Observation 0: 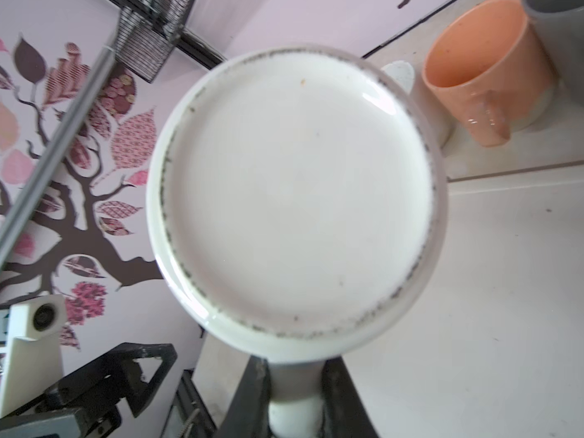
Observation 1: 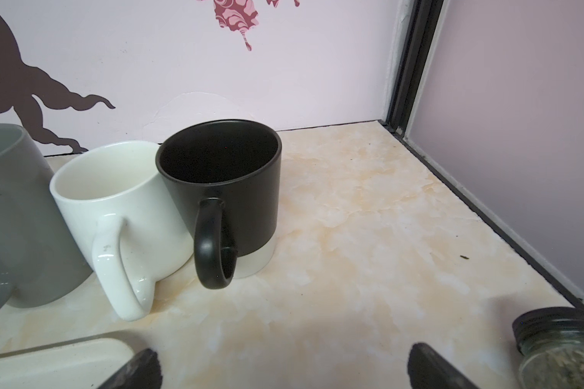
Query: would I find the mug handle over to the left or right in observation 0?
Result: right
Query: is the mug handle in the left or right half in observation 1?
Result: left
